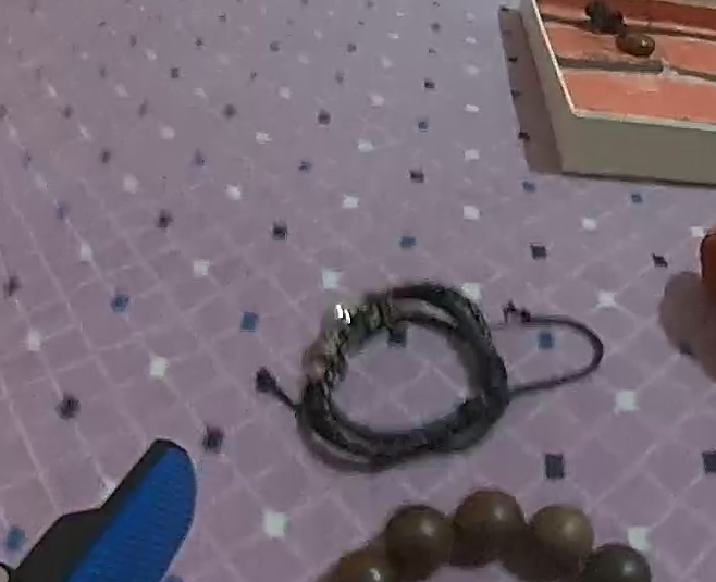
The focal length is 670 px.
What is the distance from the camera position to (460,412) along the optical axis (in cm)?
20.4

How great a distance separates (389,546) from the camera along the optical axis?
0.557ft

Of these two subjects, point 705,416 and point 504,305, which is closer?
point 705,416

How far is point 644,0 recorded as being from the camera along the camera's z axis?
464 millimetres

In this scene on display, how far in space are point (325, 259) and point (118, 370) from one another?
0.094m

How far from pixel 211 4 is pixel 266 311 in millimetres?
355

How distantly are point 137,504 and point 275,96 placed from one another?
0.315 meters

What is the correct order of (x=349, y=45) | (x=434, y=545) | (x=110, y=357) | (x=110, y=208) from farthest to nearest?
(x=349, y=45)
(x=110, y=208)
(x=110, y=357)
(x=434, y=545)

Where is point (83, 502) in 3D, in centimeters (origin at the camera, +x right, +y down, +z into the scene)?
(-8.7, 6.6, 19.0)

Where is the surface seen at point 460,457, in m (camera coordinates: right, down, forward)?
(0.031, 0.052, 0.202)

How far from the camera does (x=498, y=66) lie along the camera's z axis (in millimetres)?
408

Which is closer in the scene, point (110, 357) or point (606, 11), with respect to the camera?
point (110, 357)

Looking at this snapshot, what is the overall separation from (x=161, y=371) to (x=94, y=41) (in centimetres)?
33.6

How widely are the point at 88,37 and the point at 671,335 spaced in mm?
451

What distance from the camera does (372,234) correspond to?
0.281 metres

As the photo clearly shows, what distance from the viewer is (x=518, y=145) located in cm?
33.6

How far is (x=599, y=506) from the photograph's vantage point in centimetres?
18.6

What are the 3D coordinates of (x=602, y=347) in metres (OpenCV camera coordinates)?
(0.086, 0.021, 0.227)

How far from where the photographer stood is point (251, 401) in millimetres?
220

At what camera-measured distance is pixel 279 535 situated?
18.6 cm

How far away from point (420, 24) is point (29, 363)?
362 mm

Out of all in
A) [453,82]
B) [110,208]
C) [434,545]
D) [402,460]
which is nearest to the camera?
[434,545]

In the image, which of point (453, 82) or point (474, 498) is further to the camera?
point (453, 82)
